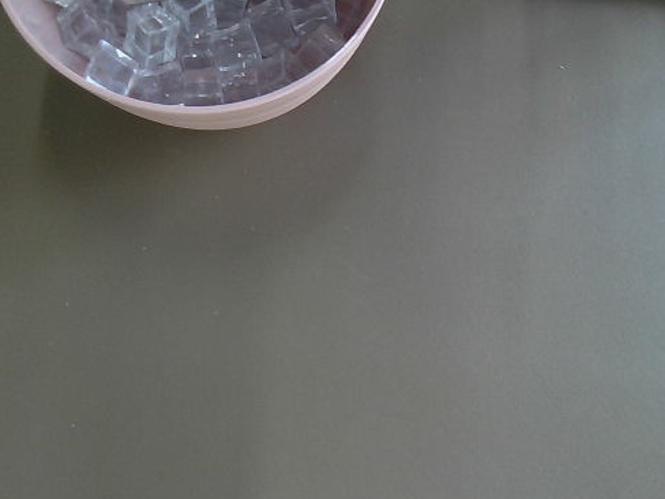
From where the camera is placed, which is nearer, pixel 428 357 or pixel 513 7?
pixel 428 357

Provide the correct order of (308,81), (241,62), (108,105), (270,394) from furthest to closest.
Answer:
(108,105)
(270,394)
(241,62)
(308,81)

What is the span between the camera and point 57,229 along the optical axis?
15.05 inches

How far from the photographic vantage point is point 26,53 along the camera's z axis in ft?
1.322

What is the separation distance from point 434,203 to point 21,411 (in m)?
0.271

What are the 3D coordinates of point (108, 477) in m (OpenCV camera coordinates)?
(-0.127, 0.129, 0.356)

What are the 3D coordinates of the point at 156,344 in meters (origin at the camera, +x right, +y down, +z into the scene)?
(-0.103, 0.056, 0.371)

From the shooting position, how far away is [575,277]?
1.258 feet

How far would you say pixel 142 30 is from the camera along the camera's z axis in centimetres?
34.3

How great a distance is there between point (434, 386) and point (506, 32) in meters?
0.233

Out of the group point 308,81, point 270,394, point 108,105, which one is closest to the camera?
point 308,81

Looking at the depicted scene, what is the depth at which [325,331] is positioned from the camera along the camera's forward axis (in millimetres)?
374

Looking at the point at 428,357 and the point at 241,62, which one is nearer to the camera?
the point at 241,62

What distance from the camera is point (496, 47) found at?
16.17 inches

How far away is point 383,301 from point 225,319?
0.311 ft

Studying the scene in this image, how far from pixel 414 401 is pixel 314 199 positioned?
0.446 ft

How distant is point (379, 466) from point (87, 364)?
0.588ft

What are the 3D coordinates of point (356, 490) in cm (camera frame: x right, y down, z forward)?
(1.4, 13.9, 35.7)

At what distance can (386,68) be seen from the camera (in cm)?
40.6

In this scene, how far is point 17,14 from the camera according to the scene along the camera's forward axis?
1.041 ft

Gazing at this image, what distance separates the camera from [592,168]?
0.397m

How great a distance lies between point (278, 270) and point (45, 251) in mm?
138

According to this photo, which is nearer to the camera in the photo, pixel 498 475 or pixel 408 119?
pixel 498 475
